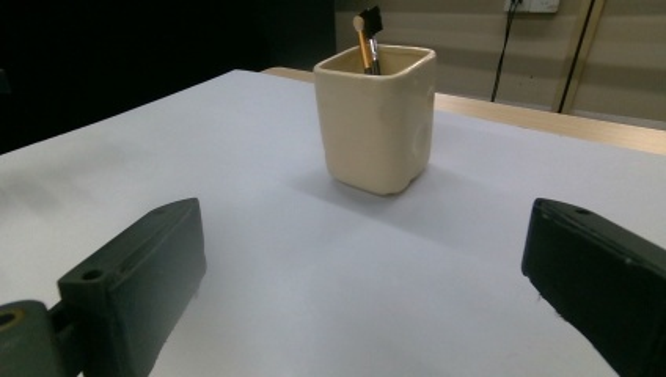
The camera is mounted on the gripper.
further back: the small brush at (363, 46) or the cup at (377, 118) ... the small brush
further back: the spot at pixel (197, 344) or the spot at pixel (508, 226) ... the spot at pixel (508, 226)
further back: the spot at pixel (552, 211) or the spot at pixel (336, 200) ... the spot at pixel (336, 200)
further back: the spot at pixel (209, 340) or the spot at pixel (580, 18) ... the spot at pixel (580, 18)
the spot at pixel (85, 239) camera distance ... 304 mm
the cup at (377, 118) to the small brush at (363, 46) straight line ... 93 mm
Euclidean distance the spot at pixel (580, 18) to the spot at pixel (209, 340) ... 1448 mm
real distance the spot at pixel (552, 211) to the spot at pixel (508, 226) ... 198 mm
